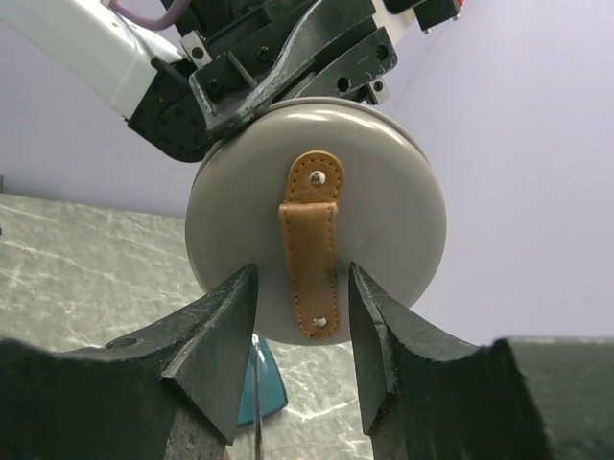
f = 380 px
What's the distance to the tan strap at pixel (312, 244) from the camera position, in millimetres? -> ~133 mm
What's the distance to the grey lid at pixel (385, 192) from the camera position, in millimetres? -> ~135 mm
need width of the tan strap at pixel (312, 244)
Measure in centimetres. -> ~1.9 cm
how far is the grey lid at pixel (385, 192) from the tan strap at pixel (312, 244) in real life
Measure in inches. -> ~1.3 in
